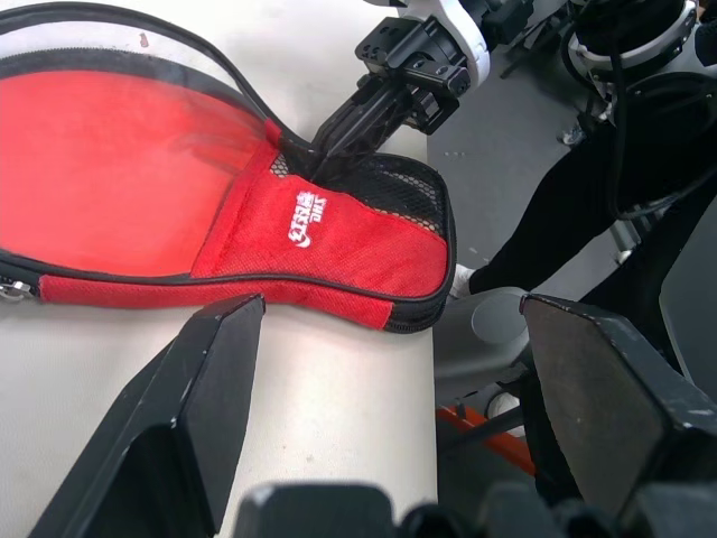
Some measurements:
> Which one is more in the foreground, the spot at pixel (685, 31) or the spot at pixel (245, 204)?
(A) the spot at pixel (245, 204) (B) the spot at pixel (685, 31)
(A) the spot at pixel (245, 204)
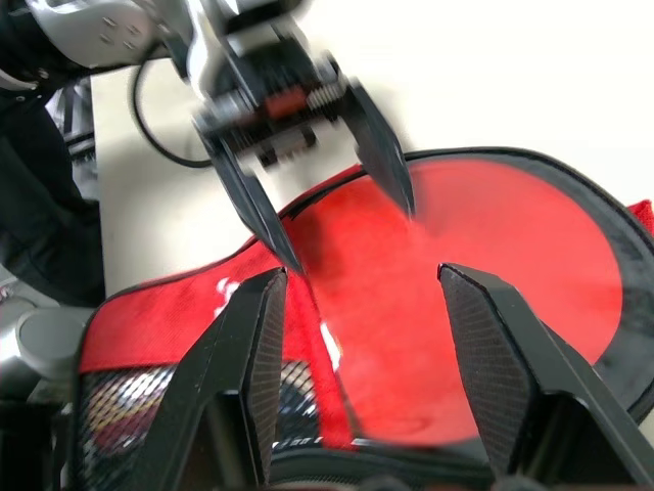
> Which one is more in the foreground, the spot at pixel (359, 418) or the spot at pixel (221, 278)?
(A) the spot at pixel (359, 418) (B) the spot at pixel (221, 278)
(A) the spot at pixel (359, 418)
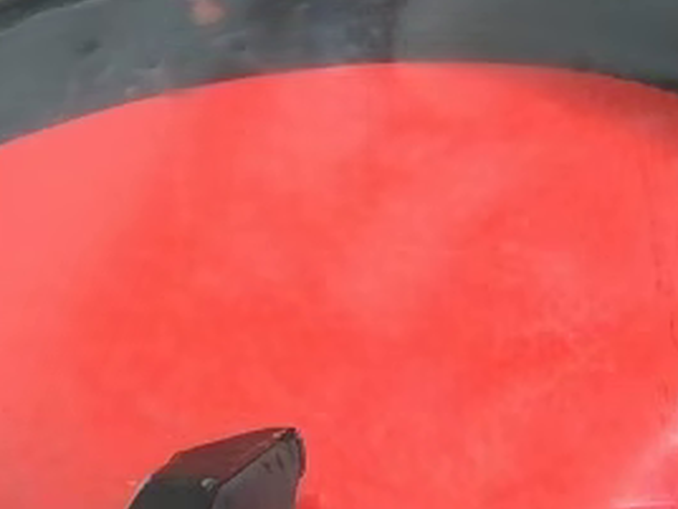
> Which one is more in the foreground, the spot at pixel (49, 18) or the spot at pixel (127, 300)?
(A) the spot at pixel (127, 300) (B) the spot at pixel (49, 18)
(A) the spot at pixel (127, 300)
